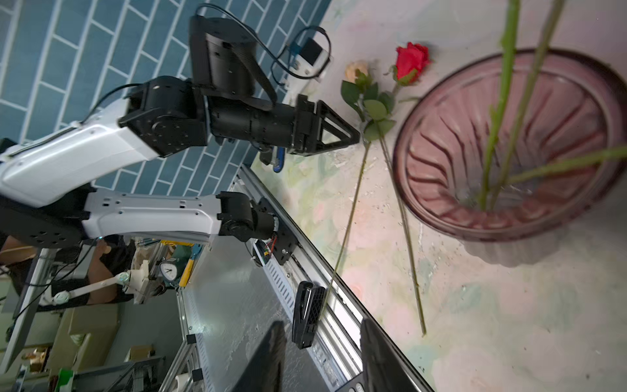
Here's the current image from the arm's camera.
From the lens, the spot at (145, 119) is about 23.2cm away.
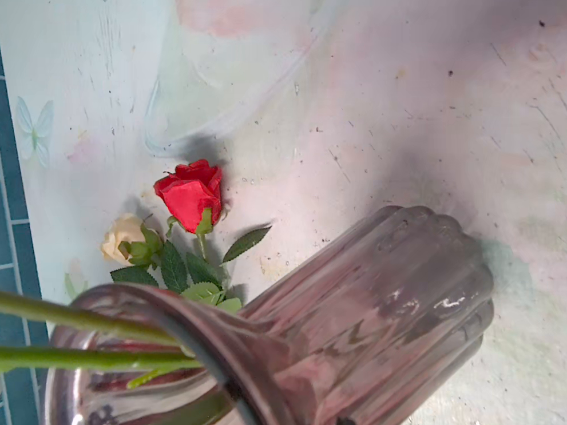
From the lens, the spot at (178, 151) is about 40.0cm away.
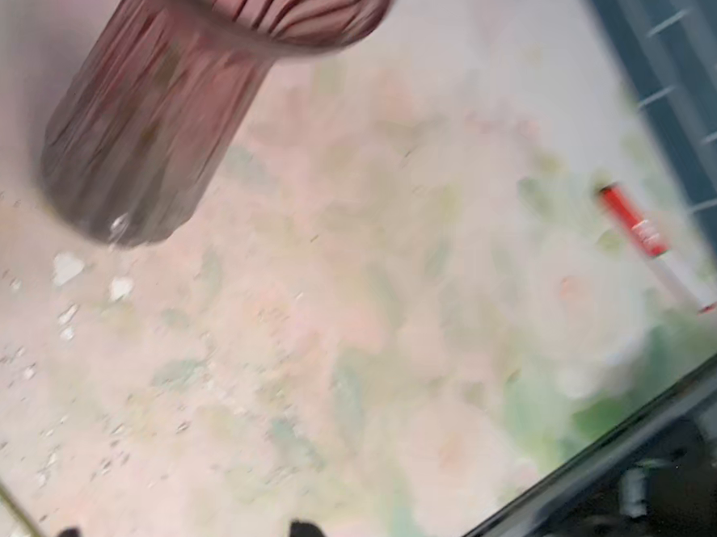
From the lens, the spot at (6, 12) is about 30.5cm away.
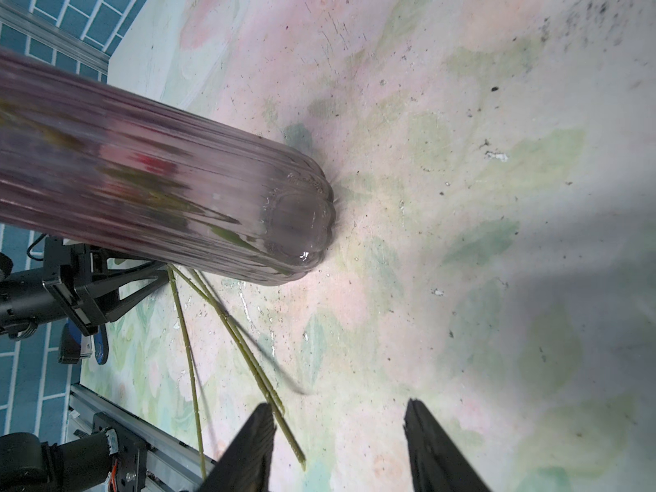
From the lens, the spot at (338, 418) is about 19.4cm away.
